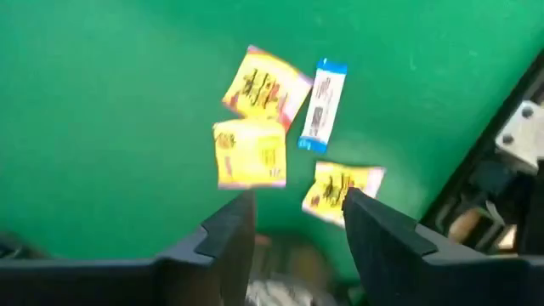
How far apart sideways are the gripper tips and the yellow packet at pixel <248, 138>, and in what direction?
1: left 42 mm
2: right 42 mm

1: left 42 mm

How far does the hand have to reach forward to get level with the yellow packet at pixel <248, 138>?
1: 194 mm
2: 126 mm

1: 194 mm

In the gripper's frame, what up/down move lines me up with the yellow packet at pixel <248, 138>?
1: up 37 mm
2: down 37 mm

2: down 37 mm

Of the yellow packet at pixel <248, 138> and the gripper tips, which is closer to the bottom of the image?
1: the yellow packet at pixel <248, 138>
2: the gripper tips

2: the gripper tips

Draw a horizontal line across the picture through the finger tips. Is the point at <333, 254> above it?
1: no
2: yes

1: no

